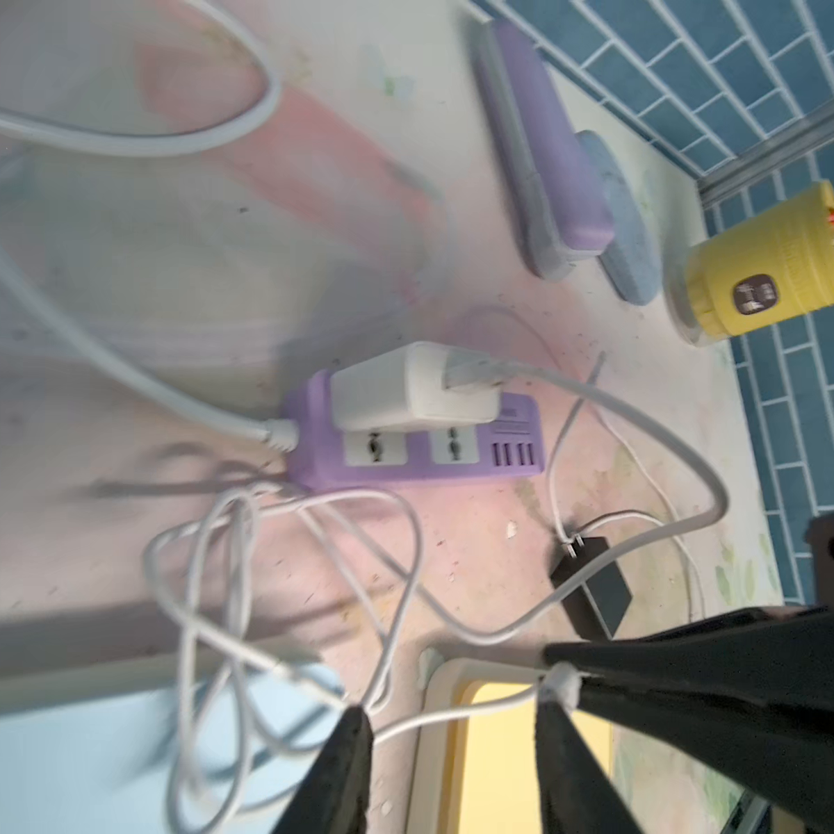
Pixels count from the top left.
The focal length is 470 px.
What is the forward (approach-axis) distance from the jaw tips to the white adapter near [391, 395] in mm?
95

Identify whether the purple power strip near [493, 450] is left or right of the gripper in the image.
right

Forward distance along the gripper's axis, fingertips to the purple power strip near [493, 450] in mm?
172

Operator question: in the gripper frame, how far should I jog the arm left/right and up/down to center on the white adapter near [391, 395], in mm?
left 22; up 27

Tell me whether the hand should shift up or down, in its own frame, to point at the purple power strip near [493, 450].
down

